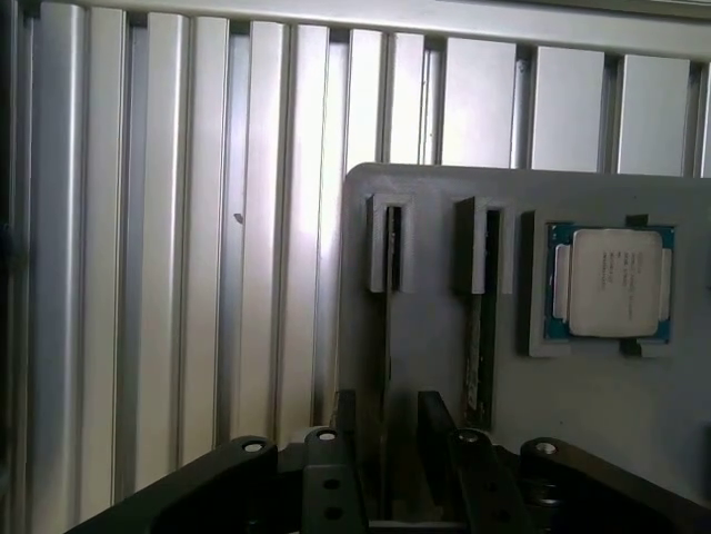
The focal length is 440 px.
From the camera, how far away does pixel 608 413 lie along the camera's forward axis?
0.187 metres

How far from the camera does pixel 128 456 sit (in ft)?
0.589

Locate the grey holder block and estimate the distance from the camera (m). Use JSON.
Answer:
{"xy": [429, 323], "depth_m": 0.179}

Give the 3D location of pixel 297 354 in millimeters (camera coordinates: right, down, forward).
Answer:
(-24, 35, 184)

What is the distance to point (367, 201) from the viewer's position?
0.173m

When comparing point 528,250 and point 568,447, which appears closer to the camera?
point 568,447

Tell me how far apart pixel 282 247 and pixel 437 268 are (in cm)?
6.4

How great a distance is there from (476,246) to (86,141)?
15.8 cm

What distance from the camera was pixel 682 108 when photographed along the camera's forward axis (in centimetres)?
19.2

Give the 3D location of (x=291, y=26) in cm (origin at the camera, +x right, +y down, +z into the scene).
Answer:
(-2.6, -10.2, 17.9)

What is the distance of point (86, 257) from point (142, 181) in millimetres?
38

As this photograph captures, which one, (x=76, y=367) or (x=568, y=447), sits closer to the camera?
(x=568, y=447)

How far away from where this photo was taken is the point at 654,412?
188 mm

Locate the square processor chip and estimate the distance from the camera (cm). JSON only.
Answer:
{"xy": [610, 284], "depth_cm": 17.0}

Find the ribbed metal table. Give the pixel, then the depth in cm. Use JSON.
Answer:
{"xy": [167, 279], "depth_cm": 17.8}

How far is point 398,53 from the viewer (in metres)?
0.182

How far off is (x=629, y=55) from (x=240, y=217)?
0.183 metres

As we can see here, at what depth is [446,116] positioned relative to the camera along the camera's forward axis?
7.23 inches

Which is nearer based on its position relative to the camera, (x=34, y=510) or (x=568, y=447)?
(x=568, y=447)

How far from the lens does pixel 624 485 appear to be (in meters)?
0.086

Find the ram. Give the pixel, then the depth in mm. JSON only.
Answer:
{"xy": [384, 335], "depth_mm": 175}
